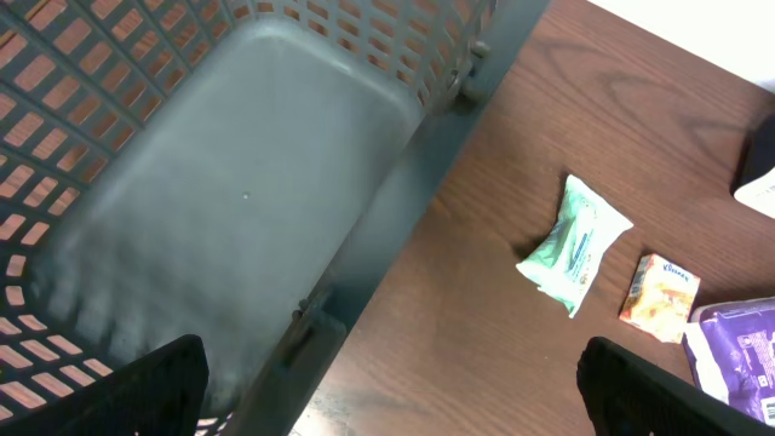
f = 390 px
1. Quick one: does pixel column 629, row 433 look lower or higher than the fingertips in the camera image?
Lower
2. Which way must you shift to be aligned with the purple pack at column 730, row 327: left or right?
Right
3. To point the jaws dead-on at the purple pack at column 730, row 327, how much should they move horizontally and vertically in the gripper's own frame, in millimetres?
Right by 323 millimetres, down by 182 millimetres
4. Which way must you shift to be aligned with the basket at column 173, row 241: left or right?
Left
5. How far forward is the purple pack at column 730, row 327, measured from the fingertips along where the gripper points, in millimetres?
216 millimetres
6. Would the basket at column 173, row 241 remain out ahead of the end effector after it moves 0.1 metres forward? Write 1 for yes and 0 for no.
1
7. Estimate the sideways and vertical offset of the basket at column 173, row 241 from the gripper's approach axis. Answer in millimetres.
Left by 203 millimetres, down by 108 millimetres
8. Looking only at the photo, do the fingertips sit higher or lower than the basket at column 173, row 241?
Lower
